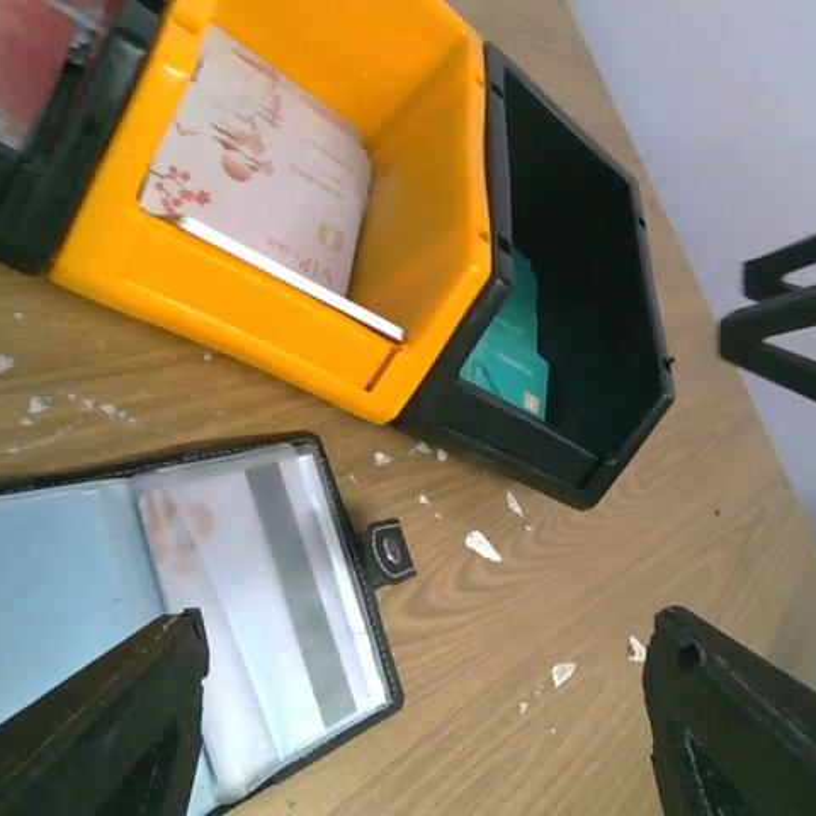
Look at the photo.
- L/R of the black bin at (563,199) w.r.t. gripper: right
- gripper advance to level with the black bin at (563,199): 30.7 centimeters
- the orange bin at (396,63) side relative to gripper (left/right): left
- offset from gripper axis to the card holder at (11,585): left by 10.0 centimeters, then down by 3.5 centimeters
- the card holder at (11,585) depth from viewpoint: 16.1 centimeters
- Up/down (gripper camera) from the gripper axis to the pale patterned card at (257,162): up
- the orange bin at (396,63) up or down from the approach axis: up
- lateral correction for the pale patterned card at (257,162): left by 6.5 centimeters
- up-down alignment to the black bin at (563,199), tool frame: up by 2.2 centimeters
